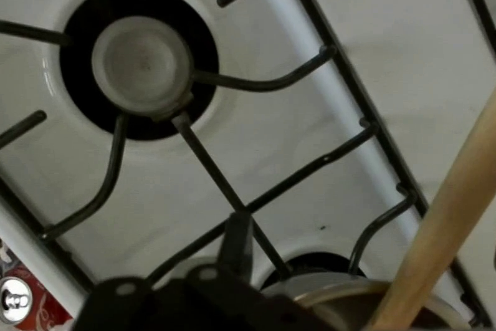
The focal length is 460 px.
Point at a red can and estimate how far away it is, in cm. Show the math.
Pixel: (30, 310)
Edge pixels: (0, 278), (48, 330)
Span in the image = sqrt((48 - 0)**2 + (330 - 278)**2) = 71 px
True span ~ 7.8 cm
Depth = focal length * true span / span in the image = 460 * 7.8 / 71 = 50.5 cm
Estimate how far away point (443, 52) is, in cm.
32.4
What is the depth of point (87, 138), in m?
0.300
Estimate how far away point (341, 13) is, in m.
0.304
